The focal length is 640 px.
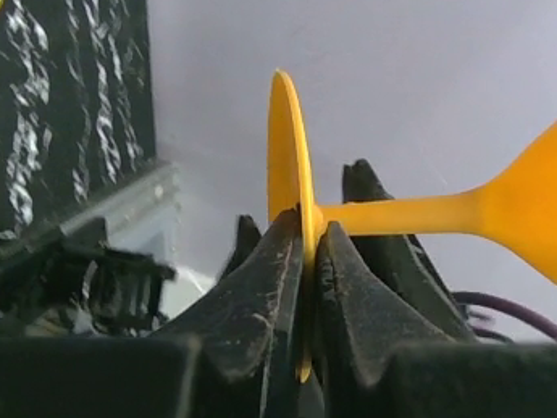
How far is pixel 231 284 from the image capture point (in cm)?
10.1

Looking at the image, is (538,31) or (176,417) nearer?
(176,417)

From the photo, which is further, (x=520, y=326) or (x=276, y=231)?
(x=520, y=326)

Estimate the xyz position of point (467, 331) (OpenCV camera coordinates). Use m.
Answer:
(0.070, 0.045, 0.233)

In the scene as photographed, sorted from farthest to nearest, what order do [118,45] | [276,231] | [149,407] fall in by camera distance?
[118,45], [276,231], [149,407]

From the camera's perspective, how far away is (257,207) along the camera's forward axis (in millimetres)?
928

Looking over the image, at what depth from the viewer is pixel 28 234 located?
0.673 metres

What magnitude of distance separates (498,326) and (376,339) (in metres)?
0.842

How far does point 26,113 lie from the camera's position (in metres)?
0.642

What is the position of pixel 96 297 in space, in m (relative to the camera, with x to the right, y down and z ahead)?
(-0.186, 0.089, 0.670)

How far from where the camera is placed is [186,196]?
3.152 ft

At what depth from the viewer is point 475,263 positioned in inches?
33.47

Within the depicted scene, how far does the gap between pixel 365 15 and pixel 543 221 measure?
0.661 metres

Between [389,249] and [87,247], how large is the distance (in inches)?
22.03

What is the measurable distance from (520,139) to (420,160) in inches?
5.08

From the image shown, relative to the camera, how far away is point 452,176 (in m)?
0.813

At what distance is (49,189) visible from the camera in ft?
2.275

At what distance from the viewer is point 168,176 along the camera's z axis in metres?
0.943

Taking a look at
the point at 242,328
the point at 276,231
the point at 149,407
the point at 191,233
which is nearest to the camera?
the point at 149,407

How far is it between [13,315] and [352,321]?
639 millimetres

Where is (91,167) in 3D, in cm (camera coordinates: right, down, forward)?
(-22.1, -5.1, 76.3)

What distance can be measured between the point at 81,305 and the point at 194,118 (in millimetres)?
329

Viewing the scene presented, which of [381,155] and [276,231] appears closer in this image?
[276,231]
